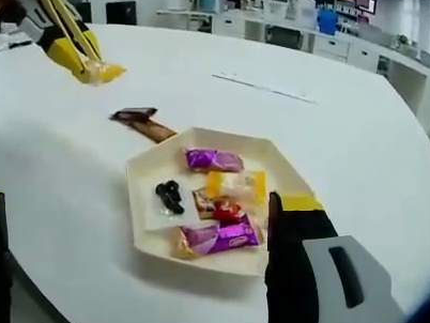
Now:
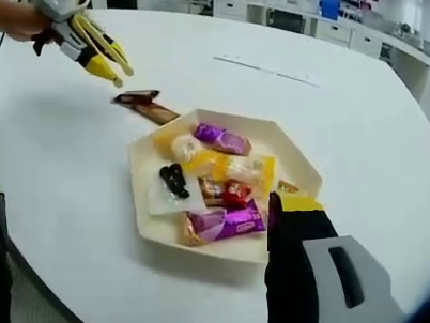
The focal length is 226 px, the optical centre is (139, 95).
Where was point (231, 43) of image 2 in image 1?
[228, 60]
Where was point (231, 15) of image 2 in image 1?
[229, 32]
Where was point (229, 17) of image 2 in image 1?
[227, 34]
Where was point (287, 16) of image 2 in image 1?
[285, 32]
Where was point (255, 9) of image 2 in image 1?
[253, 25]
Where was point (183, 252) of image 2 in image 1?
[178, 266]
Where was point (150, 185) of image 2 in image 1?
[146, 201]
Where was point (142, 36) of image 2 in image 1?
[141, 53]
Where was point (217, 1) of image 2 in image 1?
[216, 18]
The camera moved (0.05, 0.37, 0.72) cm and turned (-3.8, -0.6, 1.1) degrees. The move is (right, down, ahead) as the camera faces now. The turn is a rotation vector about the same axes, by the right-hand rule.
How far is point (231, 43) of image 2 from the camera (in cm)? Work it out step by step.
In image 1: (228, 60)
Lens distortion: too large to triangulate
Depth ≈ 69.8 cm
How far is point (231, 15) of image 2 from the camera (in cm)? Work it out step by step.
In image 1: (229, 32)
Lens distortion: too large to triangulate
Depth ≈ 222.0 cm
